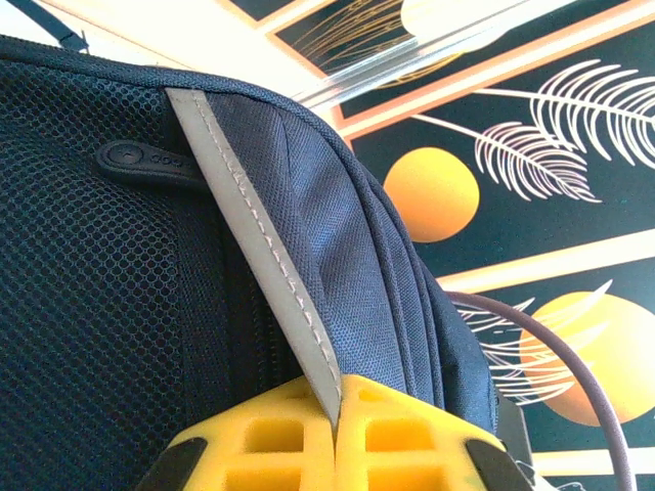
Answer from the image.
Point [333, 43] closer than 10 inches to the lens?
No.
So how far away from us is point [181, 288] in this picture, in inches? No need to be exact. Spell it out.
Four inches.
which one is more distant point [26, 410] or point [342, 107]
Point [342, 107].
What is the Euclidean distance between point [553, 165] and point [527, 21], in inches? No need to be exact. Spell it out.
Ten inches.
Between point [527, 21] and point [337, 212], which is at greater depth?
Point [527, 21].
Estimate depth: point [553, 165]. In inches, please. No need to be exact. Spell it out.
Twenty-seven inches.
What is the Euclidean distance between point [333, 43] and point [181, 288], in inches? No need to be exact. Spell it out.
Twenty-six inches.
